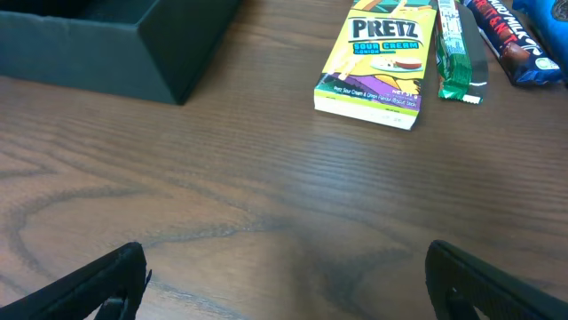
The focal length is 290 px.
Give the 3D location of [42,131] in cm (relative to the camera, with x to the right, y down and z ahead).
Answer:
(-21.2, -2.4, 25.2)

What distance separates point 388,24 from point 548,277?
220mm

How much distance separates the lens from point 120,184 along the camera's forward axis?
21.9 cm

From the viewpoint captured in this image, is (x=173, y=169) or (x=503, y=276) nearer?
(x=503, y=276)

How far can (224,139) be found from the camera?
235 millimetres

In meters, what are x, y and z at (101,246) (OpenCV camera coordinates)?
(-0.122, 0.060, 0.194)

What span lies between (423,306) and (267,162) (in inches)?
5.35

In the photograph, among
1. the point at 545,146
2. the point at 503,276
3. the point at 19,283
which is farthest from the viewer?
the point at 545,146

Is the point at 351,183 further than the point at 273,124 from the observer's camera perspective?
No

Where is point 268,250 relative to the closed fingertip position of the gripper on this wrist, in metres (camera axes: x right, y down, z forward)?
(-0.008, 0.024, 0.091)

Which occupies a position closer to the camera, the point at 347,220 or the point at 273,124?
the point at 347,220

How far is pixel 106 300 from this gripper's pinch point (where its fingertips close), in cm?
5.2

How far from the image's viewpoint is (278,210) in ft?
0.657

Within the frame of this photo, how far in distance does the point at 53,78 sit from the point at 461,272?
1.124ft

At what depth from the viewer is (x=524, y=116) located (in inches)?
8.96

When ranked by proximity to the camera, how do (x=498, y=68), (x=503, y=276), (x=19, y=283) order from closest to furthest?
(x=503, y=276) → (x=19, y=283) → (x=498, y=68)

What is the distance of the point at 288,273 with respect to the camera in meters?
0.178

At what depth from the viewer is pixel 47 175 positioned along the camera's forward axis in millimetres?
227

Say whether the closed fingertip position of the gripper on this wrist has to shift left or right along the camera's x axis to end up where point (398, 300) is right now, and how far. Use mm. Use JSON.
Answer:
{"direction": "right", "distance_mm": 69}

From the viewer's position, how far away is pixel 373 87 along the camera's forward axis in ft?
0.724

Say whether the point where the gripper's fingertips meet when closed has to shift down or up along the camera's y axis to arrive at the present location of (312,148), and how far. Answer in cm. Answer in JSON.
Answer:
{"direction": "up", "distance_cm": 4.3}

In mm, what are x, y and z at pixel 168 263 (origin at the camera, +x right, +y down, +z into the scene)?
(-73, 68, 186)

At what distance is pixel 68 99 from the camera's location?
0.271 metres

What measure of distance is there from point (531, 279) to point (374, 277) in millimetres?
90

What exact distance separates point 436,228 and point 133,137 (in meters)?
0.241

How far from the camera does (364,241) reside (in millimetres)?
185

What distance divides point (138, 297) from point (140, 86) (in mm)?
196
